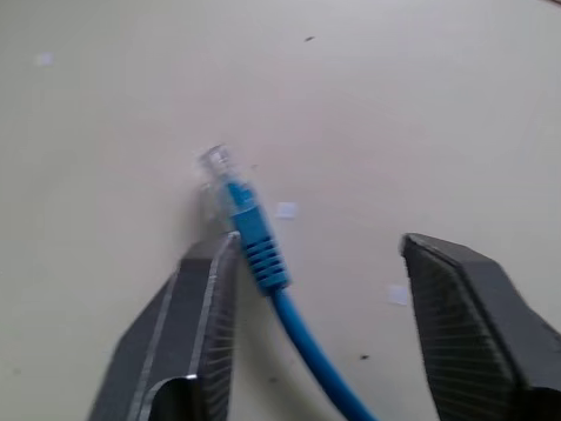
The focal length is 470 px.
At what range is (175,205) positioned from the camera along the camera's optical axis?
0.134 m

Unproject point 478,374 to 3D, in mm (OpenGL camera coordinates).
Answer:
(28, -24, -68)

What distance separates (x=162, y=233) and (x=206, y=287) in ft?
0.201

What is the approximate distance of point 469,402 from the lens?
71 mm

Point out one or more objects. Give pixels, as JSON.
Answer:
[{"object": "counter", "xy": [48, 115]}, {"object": "blue Ethernet cable", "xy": [265, 258]}]

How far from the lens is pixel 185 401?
60 millimetres

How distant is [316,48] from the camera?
0.164 meters

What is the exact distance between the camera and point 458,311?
75 millimetres

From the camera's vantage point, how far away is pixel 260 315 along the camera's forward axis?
0.120 meters

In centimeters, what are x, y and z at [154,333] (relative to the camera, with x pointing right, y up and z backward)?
(-1.8, -1.8, -6.5)

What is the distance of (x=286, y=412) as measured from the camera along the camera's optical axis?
0.107 metres

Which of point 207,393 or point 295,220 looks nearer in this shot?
point 207,393

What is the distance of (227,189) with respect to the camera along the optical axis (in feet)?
0.422

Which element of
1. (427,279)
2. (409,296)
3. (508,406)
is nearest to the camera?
(508,406)

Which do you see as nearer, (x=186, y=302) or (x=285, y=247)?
(x=186, y=302)

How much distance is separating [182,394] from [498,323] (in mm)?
45

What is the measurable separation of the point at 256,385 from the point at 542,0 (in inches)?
6.75
